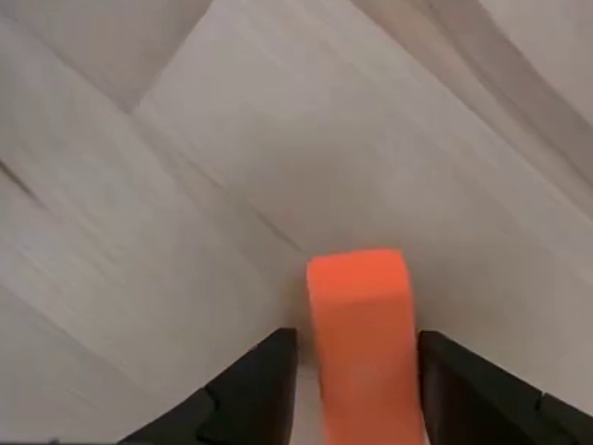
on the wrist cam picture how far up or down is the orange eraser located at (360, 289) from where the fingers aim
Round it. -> 2 centimetres up
